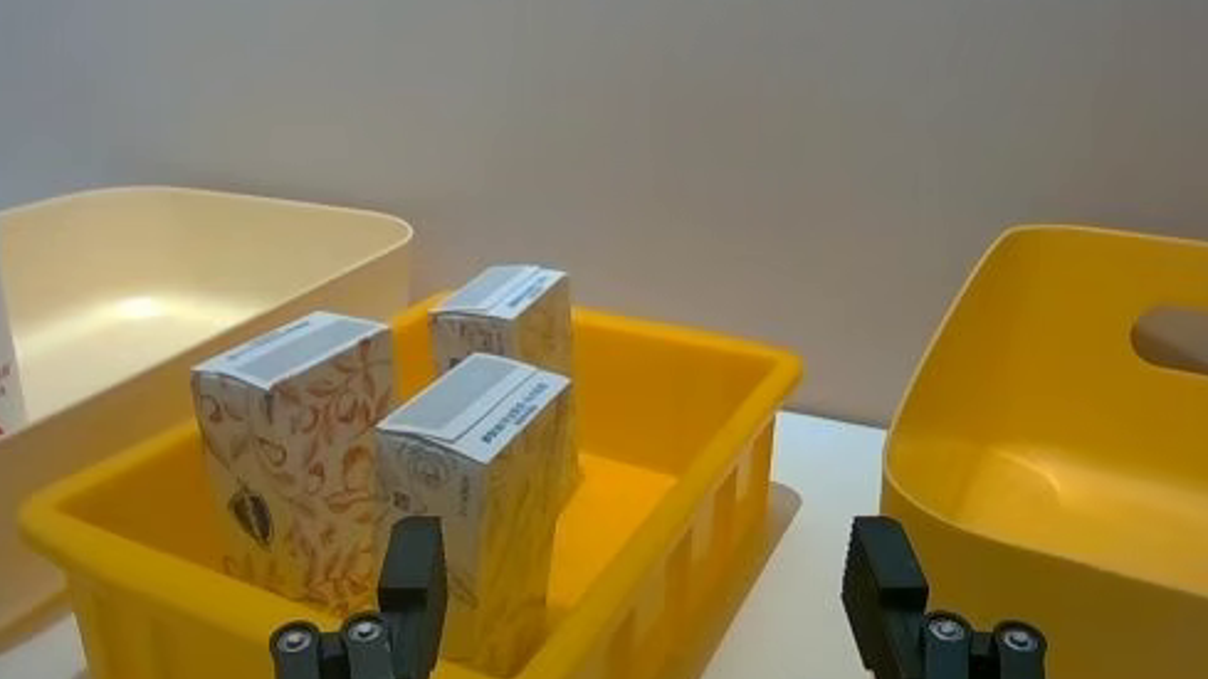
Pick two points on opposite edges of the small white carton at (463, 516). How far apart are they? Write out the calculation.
Actual span ≈ 8.8 cm
Edge pixels: (443, 646), (490, 356)
Span in the image = √((490 − 443)² + (646 − 356)²) = 294 px
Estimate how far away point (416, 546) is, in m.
0.165
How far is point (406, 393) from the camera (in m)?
0.440
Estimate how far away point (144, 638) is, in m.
0.278
